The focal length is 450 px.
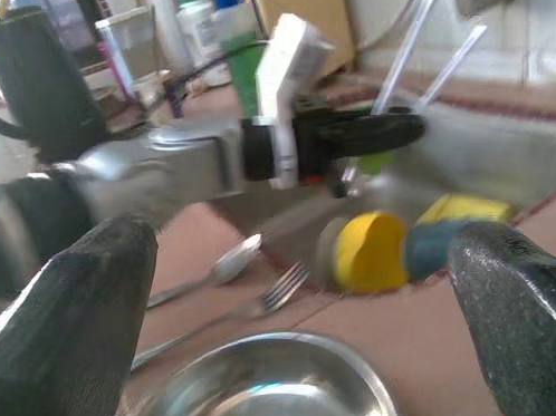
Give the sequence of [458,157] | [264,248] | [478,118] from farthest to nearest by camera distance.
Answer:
[458,157]
[478,118]
[264,248]

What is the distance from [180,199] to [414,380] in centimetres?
19.1

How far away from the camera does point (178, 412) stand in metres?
0.25

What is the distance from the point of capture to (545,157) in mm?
466

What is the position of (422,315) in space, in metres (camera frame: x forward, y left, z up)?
(0.283, -0.091, -0.067)

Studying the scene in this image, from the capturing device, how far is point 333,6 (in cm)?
73.2

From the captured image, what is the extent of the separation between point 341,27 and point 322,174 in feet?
1.61

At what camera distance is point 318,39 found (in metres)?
0.30

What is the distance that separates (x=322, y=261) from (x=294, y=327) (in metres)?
0.22

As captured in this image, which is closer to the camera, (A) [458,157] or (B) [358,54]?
(A) [458,157]

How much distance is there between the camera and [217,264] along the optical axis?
1.232ft

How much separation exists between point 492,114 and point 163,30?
84.9 cm

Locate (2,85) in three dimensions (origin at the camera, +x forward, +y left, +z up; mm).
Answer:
(752, 465, 207)

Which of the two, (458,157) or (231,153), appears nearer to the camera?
(231,153)

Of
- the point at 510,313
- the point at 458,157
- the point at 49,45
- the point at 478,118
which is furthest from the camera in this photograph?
the point at 49,45

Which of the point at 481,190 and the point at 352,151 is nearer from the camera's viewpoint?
the point at 352,151

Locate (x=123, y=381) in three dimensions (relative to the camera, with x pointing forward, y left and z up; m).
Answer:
(0.081, 0.028, -0.032)

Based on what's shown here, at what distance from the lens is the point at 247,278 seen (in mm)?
365

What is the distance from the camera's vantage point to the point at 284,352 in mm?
260

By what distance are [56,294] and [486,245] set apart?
74mm

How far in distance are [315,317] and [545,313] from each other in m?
0.25

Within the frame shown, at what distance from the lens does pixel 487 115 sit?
51.3cm

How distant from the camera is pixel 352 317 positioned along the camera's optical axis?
29.7cm
